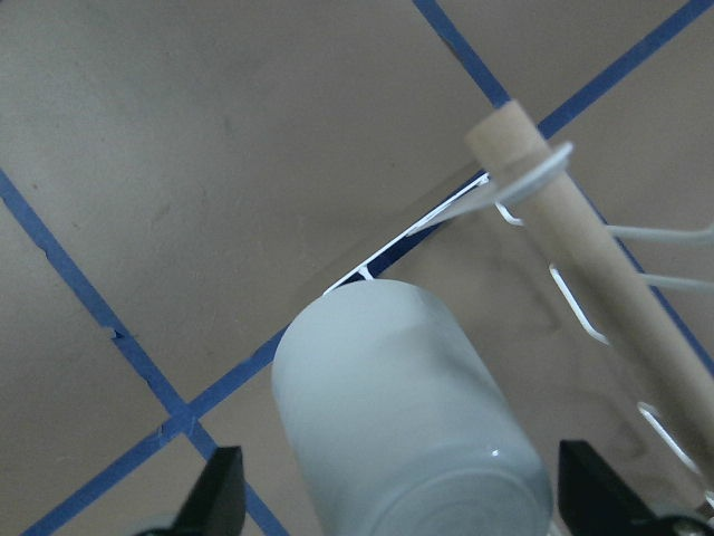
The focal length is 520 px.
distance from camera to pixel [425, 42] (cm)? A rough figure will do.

28

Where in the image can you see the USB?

Not in this picture.

